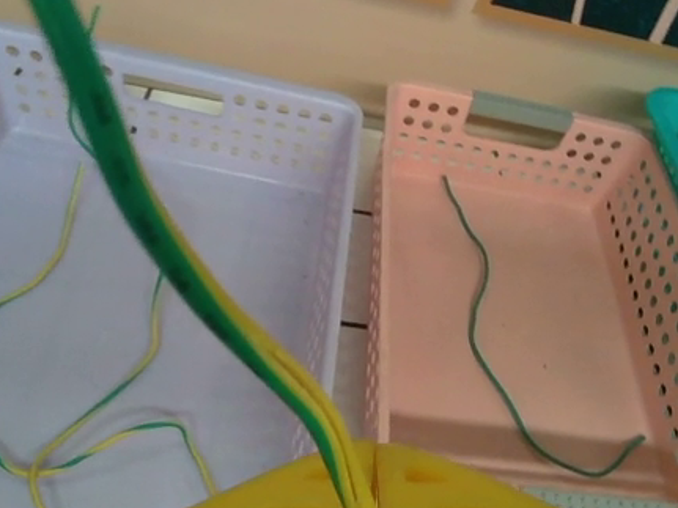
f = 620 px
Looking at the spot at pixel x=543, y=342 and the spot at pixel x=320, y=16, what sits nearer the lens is the spot at pixel x=543, y=342.
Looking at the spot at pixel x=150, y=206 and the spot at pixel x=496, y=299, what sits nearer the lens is the spot at pixel x=150, y=206.
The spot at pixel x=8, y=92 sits 16.9 in from the camera.
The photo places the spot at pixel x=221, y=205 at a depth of 17.6 in.
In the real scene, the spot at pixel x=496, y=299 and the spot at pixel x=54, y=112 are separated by 13.3 in, point to point.
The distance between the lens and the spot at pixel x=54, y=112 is 17.4 in.
